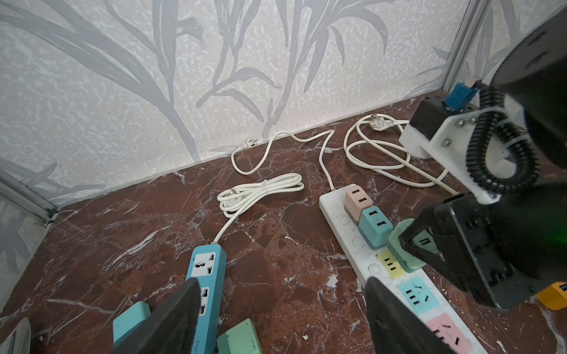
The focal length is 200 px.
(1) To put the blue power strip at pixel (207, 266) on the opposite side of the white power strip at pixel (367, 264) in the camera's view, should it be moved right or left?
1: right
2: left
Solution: 1
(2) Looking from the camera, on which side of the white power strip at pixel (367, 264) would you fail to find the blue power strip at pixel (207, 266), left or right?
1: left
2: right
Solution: 2
